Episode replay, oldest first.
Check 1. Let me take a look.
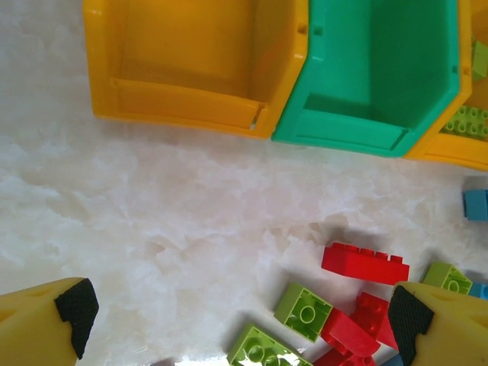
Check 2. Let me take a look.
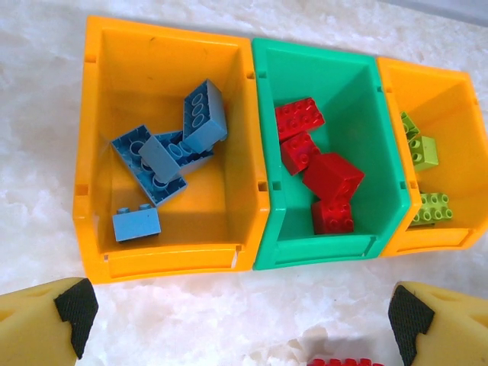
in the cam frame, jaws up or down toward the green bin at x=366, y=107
up
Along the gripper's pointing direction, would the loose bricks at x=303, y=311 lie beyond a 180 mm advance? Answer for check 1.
no
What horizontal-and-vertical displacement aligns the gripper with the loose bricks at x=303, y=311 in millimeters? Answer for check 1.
right by 49; down by 120
